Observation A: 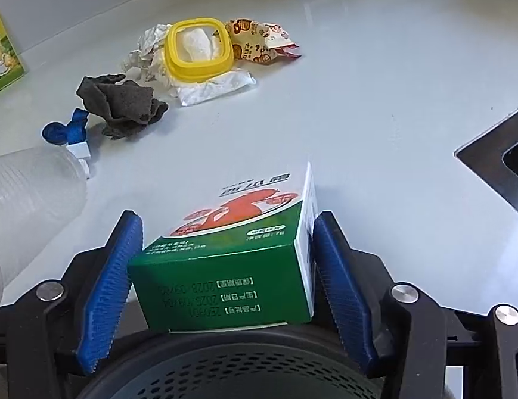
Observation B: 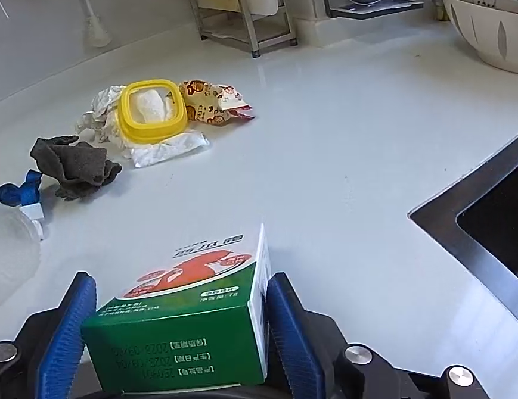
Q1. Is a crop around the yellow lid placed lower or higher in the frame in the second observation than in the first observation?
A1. lower

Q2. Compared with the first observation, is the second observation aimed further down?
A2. no

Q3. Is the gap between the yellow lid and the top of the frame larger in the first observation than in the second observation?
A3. no

